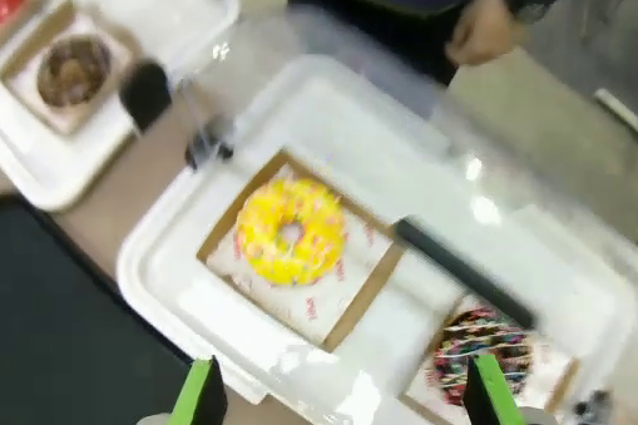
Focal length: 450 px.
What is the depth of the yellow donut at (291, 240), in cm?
38.6
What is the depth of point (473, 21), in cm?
54.2
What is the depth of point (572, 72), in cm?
164.4
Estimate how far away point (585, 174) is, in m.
1.521
